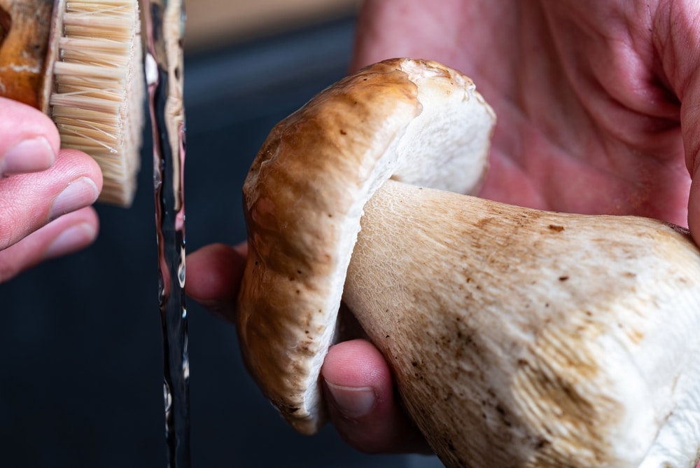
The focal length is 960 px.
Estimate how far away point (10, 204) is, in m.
0.225
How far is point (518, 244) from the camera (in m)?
0.214
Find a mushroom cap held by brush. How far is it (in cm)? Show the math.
Pixel: (333, 202)
Endpoints: (249, 370), (425, 62)
Apparent span = sqrt((425 - 249)^2 + (370 - 62)^2) = 355 px
True span ≈ 8.0 cm
Distance from the camera = focal length * true span / apparent span = 960 * 8.0 / 355 = 21.6 cm
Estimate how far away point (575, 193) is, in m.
0.285
